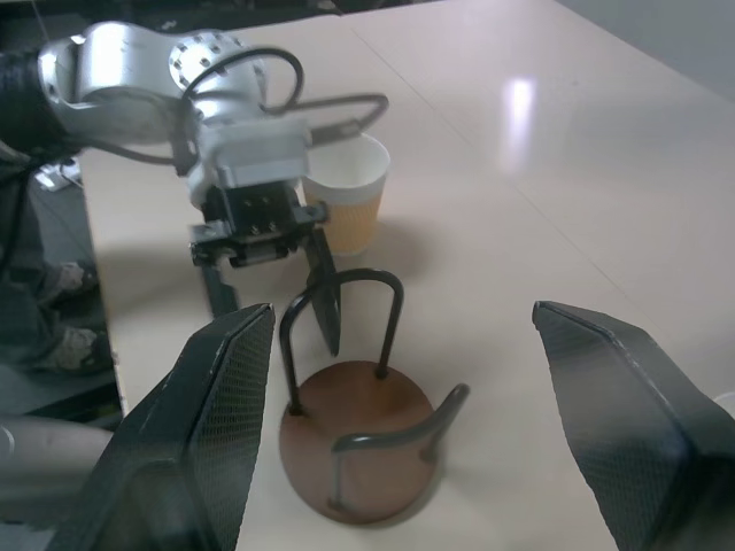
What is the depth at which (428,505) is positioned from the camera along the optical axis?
0.889 ft

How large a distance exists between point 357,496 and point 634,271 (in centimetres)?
30.7

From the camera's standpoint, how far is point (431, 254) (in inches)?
15.43

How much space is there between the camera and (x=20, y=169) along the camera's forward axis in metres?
0.31

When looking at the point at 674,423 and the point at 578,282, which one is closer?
the point at 674,423

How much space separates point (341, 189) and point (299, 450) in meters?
0.18

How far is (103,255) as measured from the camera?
0.38 m

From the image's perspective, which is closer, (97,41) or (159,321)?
(97,41)

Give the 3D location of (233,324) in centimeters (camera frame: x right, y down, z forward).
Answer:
(-2.4, 0.9, 8.6)

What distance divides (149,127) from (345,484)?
0.810ft

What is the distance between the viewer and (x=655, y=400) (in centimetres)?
6.4

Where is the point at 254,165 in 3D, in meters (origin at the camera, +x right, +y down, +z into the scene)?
(-0.050, -0.051, 0.212)

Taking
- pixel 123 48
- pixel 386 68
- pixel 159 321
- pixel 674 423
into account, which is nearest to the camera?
pixel 674 423

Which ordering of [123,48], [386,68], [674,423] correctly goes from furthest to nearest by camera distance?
[386,68]
[123,48]
[674,423]

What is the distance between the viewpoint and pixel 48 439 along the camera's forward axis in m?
0.35

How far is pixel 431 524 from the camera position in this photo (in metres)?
0.27

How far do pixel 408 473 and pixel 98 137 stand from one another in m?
0.28

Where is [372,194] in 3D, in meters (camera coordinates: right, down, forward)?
(0.008, -0.060, 0.339)

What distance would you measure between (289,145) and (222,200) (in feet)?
0.20

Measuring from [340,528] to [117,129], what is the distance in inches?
10.79

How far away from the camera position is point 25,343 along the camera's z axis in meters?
0.94

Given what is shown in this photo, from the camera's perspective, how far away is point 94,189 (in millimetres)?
427

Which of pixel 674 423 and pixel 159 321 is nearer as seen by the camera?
pixel 674 423
